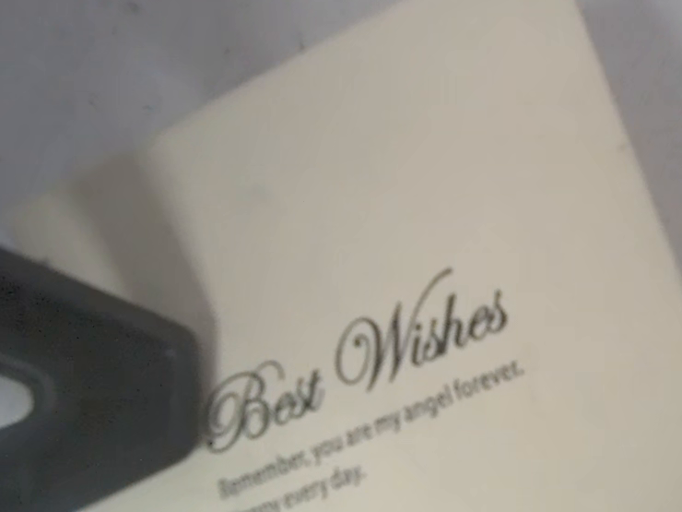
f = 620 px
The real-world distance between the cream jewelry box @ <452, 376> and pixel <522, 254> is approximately 0.6 inches.
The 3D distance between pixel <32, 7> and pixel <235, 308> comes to 3.8 inches.
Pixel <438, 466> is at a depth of 2.8 inches.
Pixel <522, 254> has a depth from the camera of 2.9 inches.
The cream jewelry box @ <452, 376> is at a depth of 2.9 inches.
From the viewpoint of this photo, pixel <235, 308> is 3.4 inches away.
